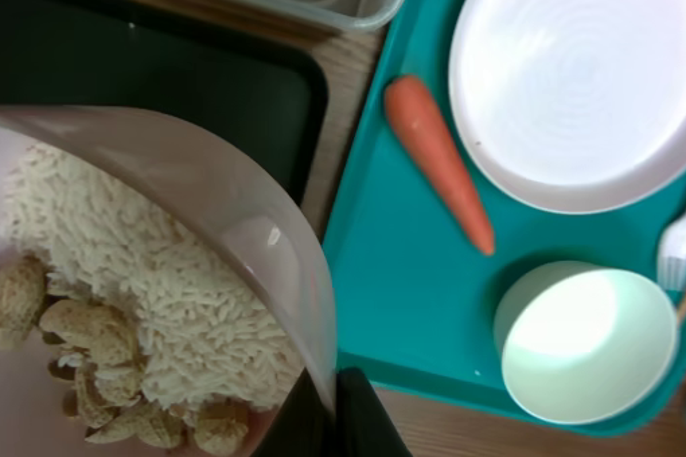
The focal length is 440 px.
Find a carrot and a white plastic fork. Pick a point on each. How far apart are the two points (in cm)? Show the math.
Carrot: at (414, 116), depth ≈ 25.9 cm
White plastic fork: at (679, 239), depth ≈ 31.7 cm
Gap in the image plane ≈ 21.9 cm
Depth gap = 31.7 - 25.9 = 5.8 cm
Straight-line distance = √(gap in the image plane² + depth gap²) = √(21.9² + 5.8²) = 22.7 cm
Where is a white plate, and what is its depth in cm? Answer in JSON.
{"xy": [596, 69], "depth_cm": 28.2}
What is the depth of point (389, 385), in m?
0.337
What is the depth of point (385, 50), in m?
0.264
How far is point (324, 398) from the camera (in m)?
0.075
